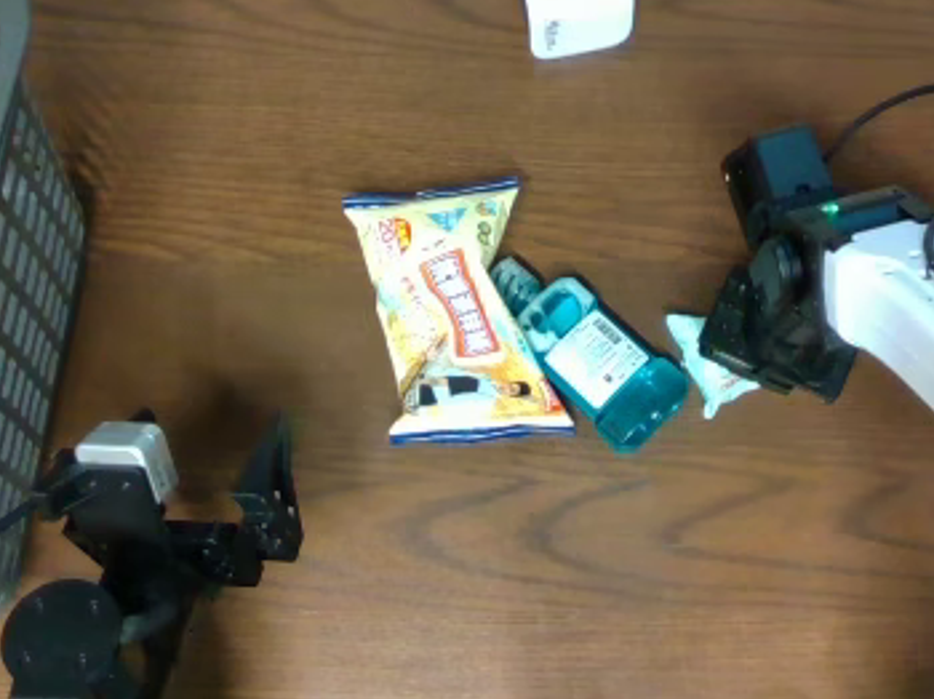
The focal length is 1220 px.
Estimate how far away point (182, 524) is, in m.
0.692
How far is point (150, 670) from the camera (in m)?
0.660
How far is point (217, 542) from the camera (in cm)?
67.8
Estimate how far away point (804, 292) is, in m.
0.678
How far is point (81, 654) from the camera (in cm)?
58.2
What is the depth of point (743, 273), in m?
0.849
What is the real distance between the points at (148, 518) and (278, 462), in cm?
8.6
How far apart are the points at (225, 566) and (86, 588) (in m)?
0.118
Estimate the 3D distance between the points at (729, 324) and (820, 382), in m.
0.072
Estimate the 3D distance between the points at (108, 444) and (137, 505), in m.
0.061
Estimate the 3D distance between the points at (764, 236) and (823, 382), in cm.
12.9
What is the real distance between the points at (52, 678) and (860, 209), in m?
0.478
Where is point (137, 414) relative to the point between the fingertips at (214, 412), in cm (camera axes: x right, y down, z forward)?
-4.8, 0.2, -0.1
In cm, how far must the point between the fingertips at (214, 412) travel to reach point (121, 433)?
5.8
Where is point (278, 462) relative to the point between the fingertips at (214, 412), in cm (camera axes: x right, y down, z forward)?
4.4, 2.9, -2.2
